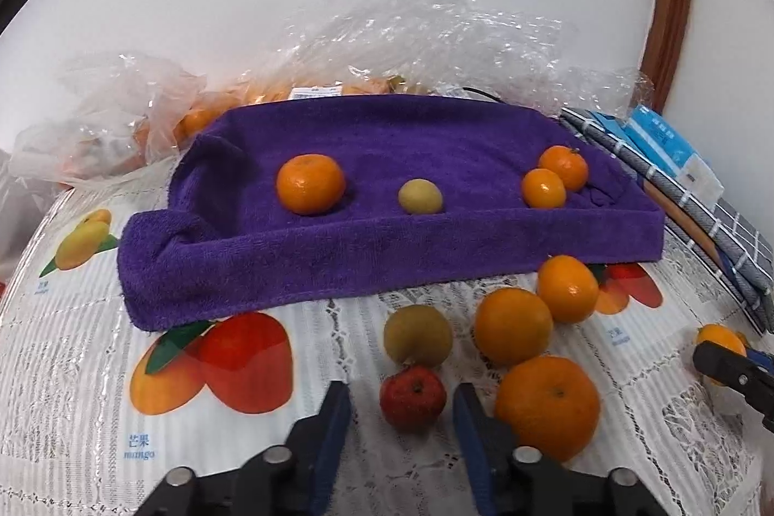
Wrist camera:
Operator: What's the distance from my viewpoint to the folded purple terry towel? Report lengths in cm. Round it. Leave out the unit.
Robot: 14
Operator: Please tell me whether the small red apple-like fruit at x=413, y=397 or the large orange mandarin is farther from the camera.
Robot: large orange mandarin
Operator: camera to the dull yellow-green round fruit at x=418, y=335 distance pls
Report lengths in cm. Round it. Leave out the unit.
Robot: 13
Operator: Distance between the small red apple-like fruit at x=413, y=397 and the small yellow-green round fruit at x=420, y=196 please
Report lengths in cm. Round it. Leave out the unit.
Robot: 12
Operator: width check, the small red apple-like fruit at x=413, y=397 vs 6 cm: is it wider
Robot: No.
